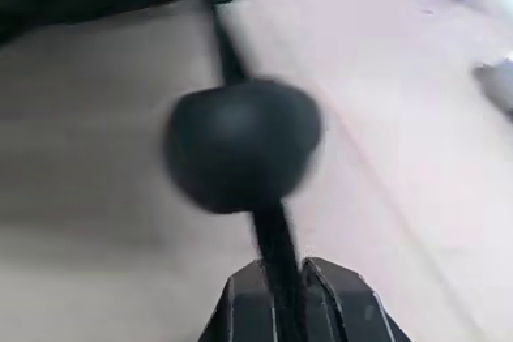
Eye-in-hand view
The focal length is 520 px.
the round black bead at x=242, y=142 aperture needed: 0.025 m
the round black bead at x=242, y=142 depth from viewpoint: 0.075 m
